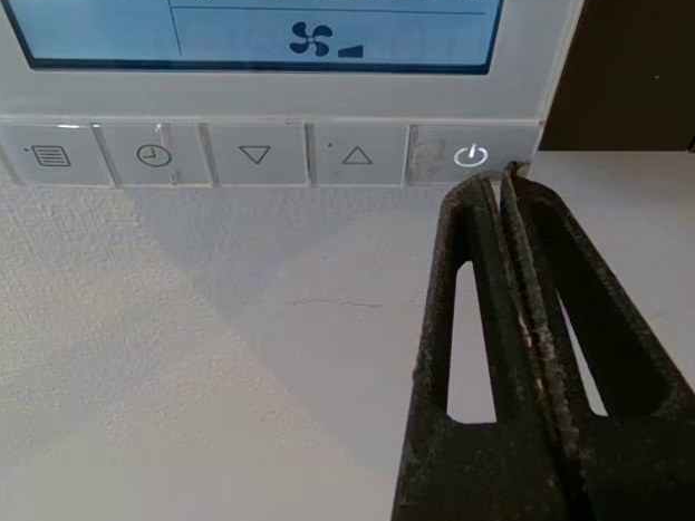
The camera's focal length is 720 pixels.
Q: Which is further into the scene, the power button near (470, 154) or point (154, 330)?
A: point (154, 330)
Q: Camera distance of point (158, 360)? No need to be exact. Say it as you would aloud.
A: nineteen centimetres
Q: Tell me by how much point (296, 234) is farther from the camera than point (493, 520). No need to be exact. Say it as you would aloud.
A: eight centimetres
